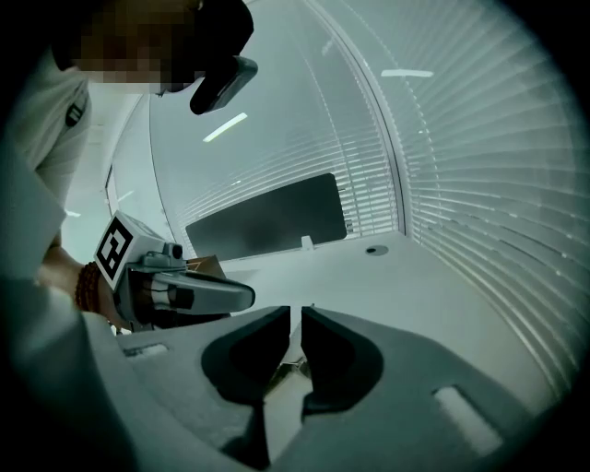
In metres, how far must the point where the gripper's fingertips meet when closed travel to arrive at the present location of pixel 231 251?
0.63

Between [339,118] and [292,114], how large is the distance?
17.9 centimetres

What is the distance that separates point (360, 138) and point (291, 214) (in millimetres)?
395

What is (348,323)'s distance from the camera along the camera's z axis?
0.07 m

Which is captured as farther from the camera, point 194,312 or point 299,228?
point 299,228

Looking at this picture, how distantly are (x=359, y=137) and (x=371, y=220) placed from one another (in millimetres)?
319

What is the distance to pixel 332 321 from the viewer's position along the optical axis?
0.234ft

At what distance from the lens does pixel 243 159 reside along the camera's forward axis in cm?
52.1

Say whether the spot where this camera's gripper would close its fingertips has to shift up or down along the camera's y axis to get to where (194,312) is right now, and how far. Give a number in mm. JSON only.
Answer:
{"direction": "down", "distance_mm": 31}

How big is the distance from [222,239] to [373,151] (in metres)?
0.77

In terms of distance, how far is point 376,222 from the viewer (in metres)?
0.49

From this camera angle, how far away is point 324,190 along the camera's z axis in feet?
1.61

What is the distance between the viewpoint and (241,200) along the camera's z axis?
0.57 m

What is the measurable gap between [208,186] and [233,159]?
0.603 feet

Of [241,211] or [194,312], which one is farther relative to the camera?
[241,211]

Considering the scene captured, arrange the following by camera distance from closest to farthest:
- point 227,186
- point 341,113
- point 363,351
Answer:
point 363,351
point 341,113
point 227,186

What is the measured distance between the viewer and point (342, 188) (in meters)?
0.49

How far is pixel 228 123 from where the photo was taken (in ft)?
1.59

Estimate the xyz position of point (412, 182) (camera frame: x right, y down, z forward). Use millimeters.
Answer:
(396, -180, 375)

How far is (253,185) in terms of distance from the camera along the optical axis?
54.6 centimetres

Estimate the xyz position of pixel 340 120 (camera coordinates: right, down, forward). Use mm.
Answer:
(169, -430, 422)

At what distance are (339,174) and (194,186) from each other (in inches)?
27.12

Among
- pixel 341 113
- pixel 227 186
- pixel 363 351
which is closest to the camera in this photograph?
pixel 363 351

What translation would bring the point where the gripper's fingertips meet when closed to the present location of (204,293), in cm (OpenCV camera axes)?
(-8.9, 0.8, 1.9)

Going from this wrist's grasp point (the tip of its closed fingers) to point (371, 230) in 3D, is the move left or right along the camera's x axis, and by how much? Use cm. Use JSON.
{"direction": "right", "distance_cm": 30.3}

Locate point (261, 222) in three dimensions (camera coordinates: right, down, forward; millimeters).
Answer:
(-143, -53, 576)

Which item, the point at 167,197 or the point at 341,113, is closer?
the point at 341,113
